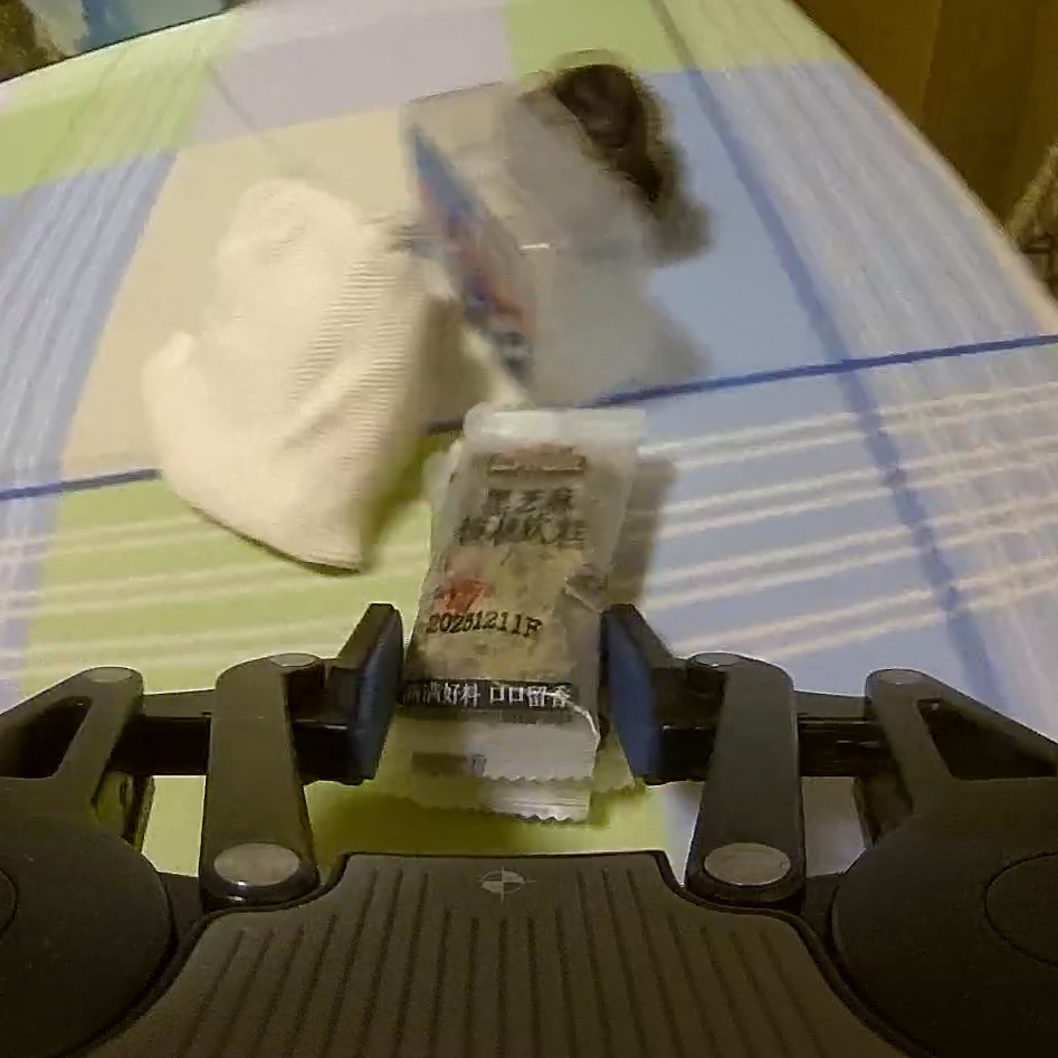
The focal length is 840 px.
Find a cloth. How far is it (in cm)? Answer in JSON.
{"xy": [288, 413], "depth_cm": 18.7}
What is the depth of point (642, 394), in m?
0.21
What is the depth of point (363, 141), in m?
0.31
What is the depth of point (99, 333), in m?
0.25
